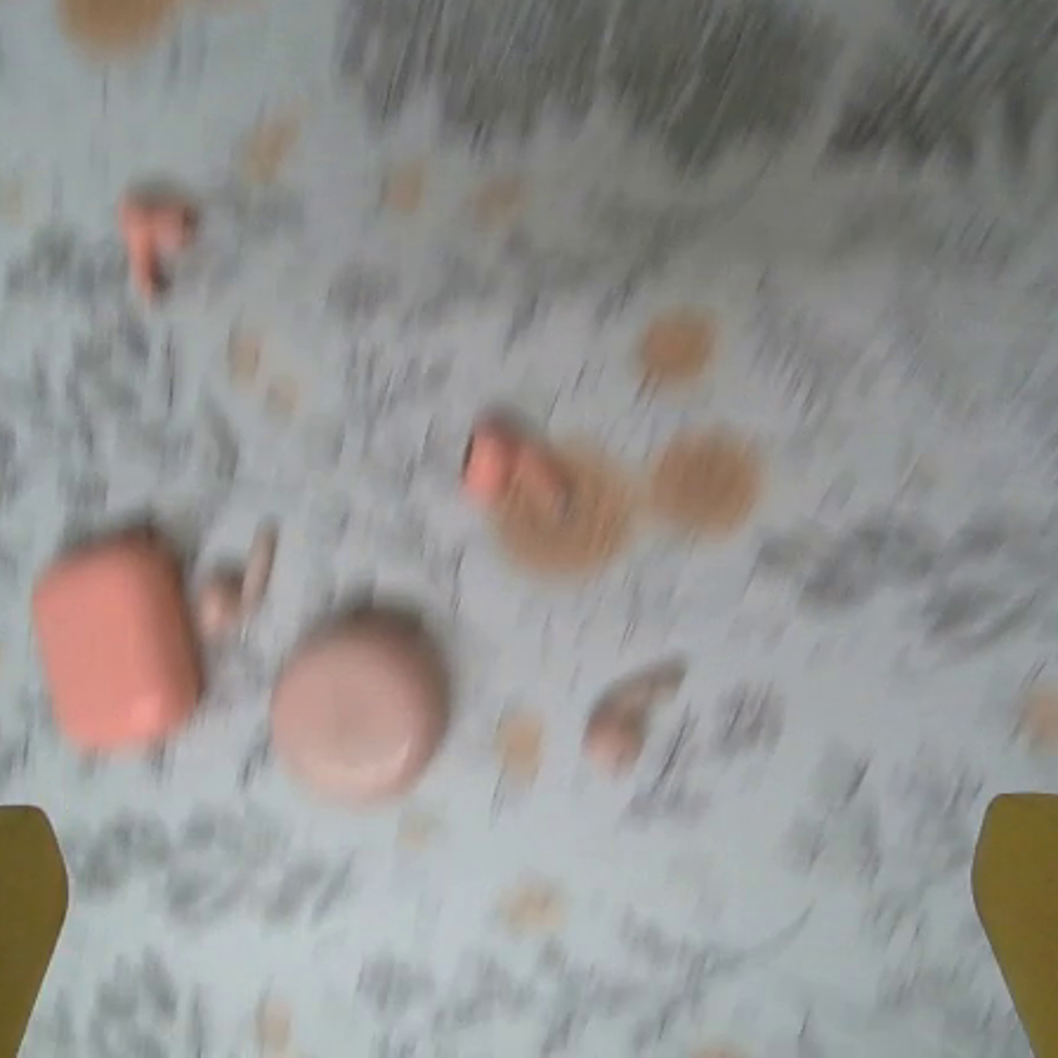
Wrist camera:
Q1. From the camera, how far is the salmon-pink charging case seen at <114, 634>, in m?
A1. 0.264 metres

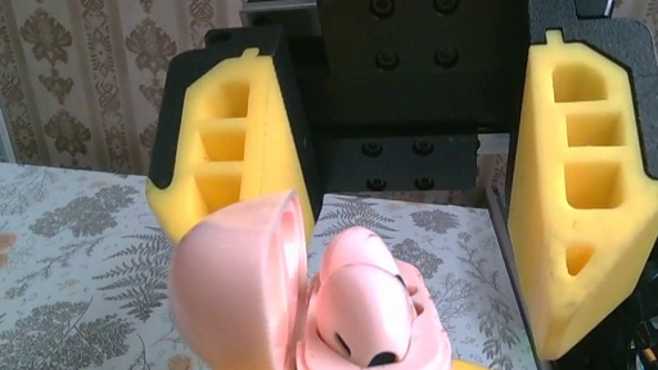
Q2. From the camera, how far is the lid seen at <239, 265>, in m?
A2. 0.059 metres

